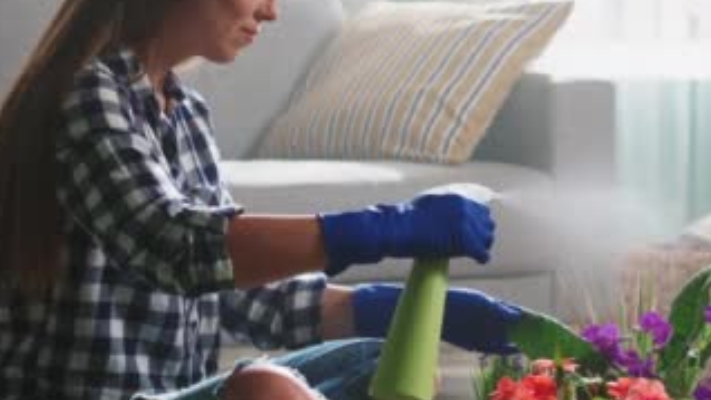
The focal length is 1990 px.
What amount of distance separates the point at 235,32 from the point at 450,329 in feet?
1.39

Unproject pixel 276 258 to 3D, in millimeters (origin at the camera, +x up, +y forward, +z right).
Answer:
(-55, 1891, -75)

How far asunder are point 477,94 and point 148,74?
4.93 ft

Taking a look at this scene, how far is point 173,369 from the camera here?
2125mm

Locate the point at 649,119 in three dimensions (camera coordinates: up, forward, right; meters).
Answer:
(0.20, 4.92, 0.73)

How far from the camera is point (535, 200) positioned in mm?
3382

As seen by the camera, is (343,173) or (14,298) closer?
(14,298)

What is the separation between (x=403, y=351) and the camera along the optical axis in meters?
1.90

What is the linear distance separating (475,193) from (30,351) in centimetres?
50

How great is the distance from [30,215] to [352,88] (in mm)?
1755

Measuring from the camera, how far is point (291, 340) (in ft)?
7.68

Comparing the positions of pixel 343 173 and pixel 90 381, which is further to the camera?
pixel 343 173

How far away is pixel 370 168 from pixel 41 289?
142 centimetres

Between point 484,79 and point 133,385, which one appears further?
point 484,79

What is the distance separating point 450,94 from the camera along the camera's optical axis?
3.53 metres

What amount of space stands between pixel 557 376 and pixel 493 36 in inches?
67.0

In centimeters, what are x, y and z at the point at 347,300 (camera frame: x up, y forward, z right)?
(-12, 233, -1)

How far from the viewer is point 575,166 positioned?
11.5 feet

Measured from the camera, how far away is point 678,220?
494 centimetres

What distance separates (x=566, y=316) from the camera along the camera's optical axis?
11.5ft

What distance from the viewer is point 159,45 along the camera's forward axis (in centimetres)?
207
